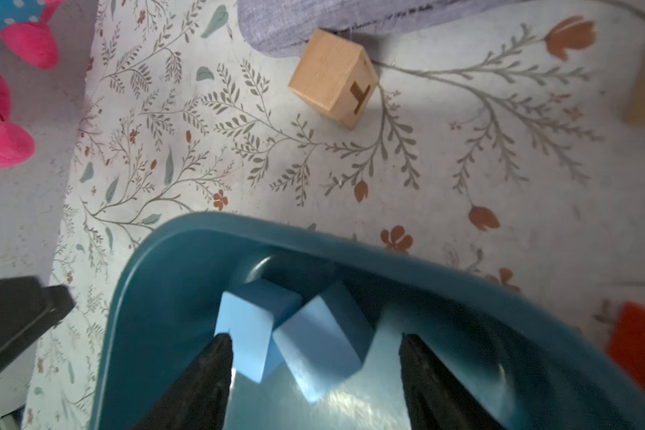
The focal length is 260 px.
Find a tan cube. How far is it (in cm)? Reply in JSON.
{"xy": [333, 80], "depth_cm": 11.9}
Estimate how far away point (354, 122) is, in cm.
14.2
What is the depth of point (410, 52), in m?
0.132
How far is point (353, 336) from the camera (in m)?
0.111
